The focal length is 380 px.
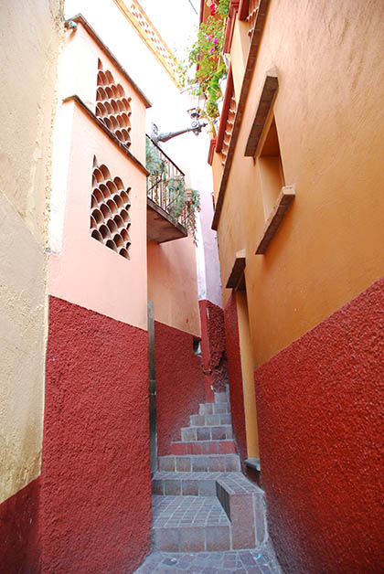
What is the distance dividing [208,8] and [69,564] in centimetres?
828

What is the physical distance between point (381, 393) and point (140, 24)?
9.30 m

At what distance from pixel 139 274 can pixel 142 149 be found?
1779 millimetres

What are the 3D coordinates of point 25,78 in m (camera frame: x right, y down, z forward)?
(-1.23, -1.54, 2.84)

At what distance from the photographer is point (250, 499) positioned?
3979mm

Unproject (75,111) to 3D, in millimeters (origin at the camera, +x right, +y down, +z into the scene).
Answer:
(-1080, -1622, 3561)

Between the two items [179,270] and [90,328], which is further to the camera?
[179,270]

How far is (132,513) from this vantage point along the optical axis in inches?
136

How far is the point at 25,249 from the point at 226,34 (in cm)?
449

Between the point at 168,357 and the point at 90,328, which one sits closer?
the point at 90,328

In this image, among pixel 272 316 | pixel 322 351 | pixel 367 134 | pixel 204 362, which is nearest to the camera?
pixel 367 134

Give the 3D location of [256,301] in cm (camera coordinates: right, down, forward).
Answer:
(71, 16, 423)

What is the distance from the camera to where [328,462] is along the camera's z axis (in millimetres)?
2250

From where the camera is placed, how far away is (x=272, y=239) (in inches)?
133

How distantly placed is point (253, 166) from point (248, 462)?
3423 mm

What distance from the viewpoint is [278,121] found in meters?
3.10

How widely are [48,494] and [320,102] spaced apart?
2.95 m

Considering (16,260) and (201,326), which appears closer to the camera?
(16,260)

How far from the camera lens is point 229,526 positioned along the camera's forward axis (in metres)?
3.92

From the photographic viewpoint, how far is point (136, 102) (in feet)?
16.6

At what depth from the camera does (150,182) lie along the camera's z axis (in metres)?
6.48

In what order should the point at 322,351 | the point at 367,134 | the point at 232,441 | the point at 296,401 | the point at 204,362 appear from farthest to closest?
1. the point at 204,362
2. the point at 232,441
3. the point at 296,401
4. the point at 322,351
5. the point at 367,134

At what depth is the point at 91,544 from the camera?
2.87m
